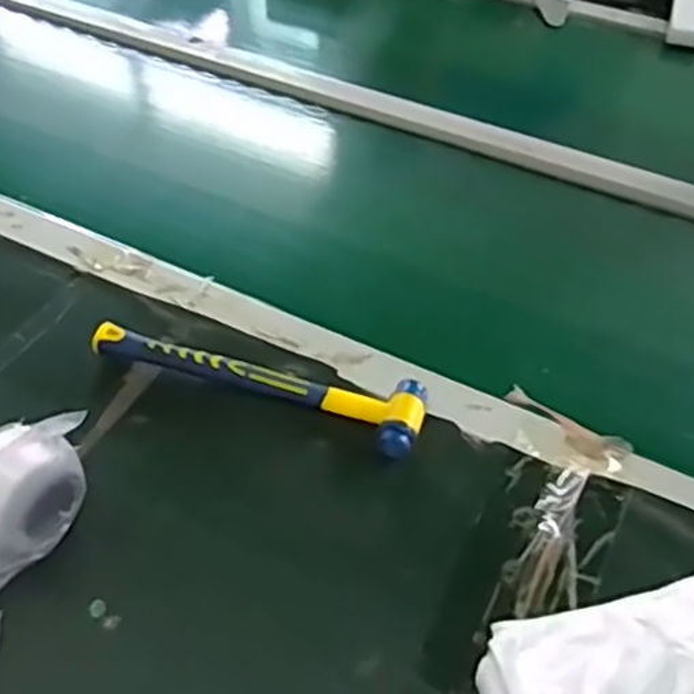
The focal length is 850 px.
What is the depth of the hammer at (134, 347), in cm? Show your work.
Edges: (103, 321), (419, 435)
True size parallel to the image plane ≈ 24.2 cm
Apparent size = sqrt((419 - 103)^2 + (435 - 321)^2) = 336 px
Depth = focal length * true size / apparent size = 850 * 24.2 / 336 = 61.2 cm
